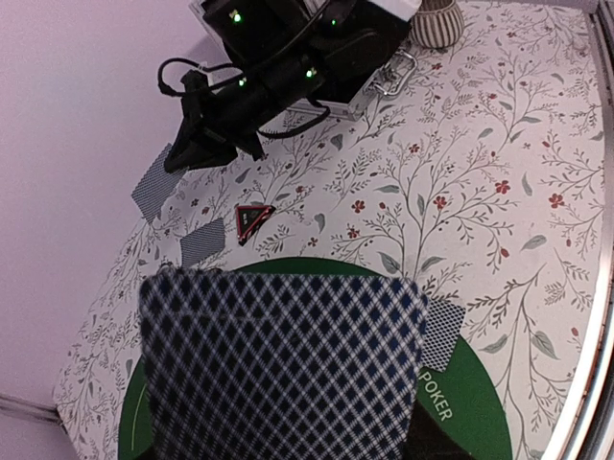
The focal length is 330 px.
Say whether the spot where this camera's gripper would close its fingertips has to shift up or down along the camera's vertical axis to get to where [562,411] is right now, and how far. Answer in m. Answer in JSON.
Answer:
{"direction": "down", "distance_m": 0.102}

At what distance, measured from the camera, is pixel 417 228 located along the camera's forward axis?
1.093ft

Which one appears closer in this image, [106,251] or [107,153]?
[107,153]

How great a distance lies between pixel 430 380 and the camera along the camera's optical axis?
25.0cm

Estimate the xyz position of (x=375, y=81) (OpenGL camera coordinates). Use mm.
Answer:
(107, 217, -452)

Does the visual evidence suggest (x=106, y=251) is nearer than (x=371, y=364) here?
No

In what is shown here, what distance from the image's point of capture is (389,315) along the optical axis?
6.3cm

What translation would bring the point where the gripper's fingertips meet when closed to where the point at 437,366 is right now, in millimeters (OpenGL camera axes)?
(115, -70, -156)

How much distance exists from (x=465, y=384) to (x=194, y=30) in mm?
741

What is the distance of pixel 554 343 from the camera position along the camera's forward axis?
0.700 feet

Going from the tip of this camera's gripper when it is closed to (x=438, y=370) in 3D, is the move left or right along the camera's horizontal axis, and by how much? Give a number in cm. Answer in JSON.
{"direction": "right", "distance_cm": 11.5}

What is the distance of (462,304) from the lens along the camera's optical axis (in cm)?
27.3

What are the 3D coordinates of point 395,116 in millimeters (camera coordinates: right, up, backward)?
(128, 154, -430)

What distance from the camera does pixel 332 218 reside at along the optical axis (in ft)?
1.28

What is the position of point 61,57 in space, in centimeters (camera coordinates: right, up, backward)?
(-40.9, 28.3, -39.5)

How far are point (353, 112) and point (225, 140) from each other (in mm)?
219

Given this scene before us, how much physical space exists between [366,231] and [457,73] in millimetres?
293

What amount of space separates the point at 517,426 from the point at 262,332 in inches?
10.71

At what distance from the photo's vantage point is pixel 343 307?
0.06 meters

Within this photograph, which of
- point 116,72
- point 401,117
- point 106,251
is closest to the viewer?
point 401,117

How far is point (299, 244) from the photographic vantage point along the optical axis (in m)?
0.39

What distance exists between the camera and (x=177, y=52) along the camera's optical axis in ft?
1.85

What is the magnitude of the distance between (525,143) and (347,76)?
0.23m

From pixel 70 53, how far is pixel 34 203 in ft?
0.87

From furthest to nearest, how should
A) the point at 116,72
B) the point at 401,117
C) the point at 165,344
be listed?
1. the point at 116,72
2. the point at 401,117
3. the point at 165,344

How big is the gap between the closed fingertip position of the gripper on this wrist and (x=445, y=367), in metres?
0.21

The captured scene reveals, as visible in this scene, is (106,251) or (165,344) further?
(106,251)
